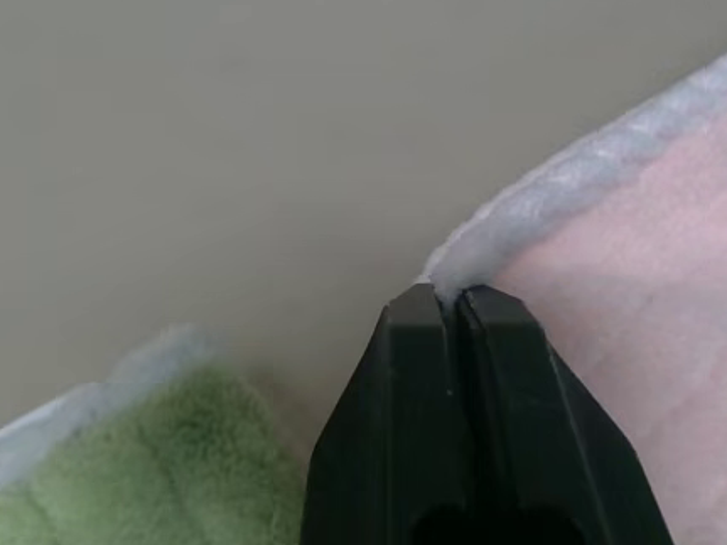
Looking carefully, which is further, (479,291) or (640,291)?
(640,291)

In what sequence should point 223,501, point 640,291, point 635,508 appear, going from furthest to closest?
1. point 640,291
2. point 223,501
3. point 635,508

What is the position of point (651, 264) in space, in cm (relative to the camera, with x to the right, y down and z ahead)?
(4.8, -0.1, 10.8)

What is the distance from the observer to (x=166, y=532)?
3.15 inches

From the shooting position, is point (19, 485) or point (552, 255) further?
point (552, 255)

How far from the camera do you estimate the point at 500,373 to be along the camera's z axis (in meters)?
0.07

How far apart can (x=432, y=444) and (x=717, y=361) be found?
62mm

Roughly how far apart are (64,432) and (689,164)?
110 mm

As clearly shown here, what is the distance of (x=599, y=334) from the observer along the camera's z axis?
10.2 centimetres

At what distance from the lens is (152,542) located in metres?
0.08

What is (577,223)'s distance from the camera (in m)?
0.11

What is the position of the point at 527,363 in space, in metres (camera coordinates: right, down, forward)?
(0.018, 0.010, 0.071)

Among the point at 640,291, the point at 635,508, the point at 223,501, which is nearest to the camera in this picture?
the point at 635,508

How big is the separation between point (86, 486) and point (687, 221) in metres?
0.10

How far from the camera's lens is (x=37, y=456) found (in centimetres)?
8.4

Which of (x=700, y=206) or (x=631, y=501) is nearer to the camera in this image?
(x=631, y=501)

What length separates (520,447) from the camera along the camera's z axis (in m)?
0.06

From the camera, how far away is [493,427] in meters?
0.06

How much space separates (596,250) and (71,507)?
0.08 metres

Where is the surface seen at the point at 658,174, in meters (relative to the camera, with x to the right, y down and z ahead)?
(0.053, -0.017, 0.116)

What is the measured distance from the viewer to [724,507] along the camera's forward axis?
3.53 inches
